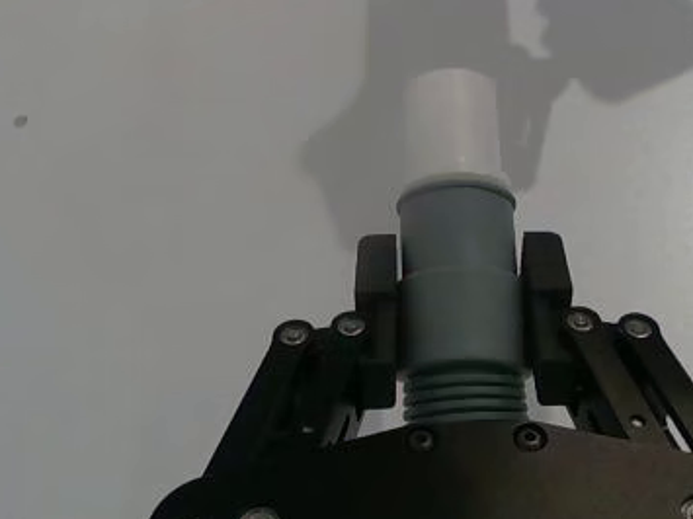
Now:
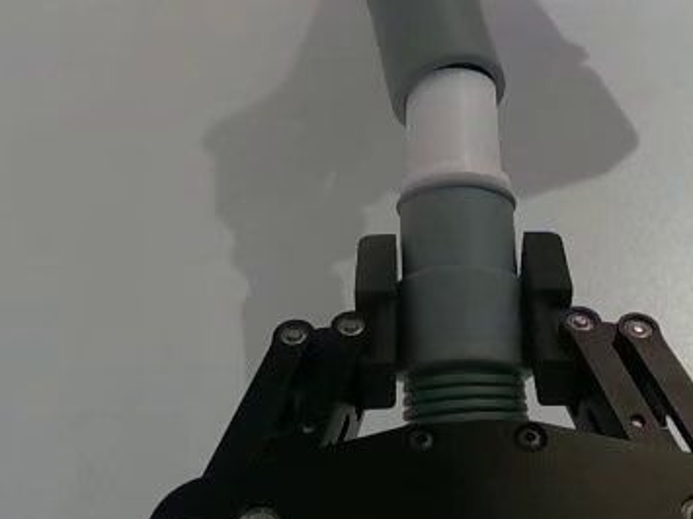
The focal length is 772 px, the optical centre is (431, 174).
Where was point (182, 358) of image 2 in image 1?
[236, 273]
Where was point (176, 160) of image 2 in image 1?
[217, 98]
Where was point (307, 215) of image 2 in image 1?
[339, 139]
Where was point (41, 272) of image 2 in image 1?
[109, 206]
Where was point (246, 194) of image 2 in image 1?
[283, 123]
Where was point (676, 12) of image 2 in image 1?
out of view
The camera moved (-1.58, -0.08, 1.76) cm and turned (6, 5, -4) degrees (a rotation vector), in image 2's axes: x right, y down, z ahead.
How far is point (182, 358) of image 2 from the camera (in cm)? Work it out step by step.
Match in image 1: (236, 273)
Lens distortion: small
Corrected for the turn = (236, 273) rotated by (-6, -5, 4) degrees = (148, 343)
Shift in x = 148 − 182 = -34 px
Pixels from centre = 148 − 431 = -283 px
Depth = (focal length × move right − pixels from centre × move ahead) ÷ shift = (772 × (-1.58) − (-283) × 1.76) ÷ (-34) = (-1219.76 − (-498.08)) ÷ (-34) = -721.68 ÷ (-34) = 21.2 cm
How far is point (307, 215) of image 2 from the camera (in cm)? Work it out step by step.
Match in image 1: (339, 139)
Lens distortion: small
Corrected for the turn = (339, 139) rotated by (-6, -5, 4) degrees = (270, 211)
Shift in x = 270 − 307 = -37 px
Pixels from centre = 270 − 431 = -161 px
Depth = (focal length × move right − pixels from centre × move ahead) ÷ shift = (772 × (-1.58) − (-161) × 1.76) ÷ (-37) = (-1219.76 − (-283.36)) ÷ (-37) = -936.4 ÷ (-37) = 25.3 cm
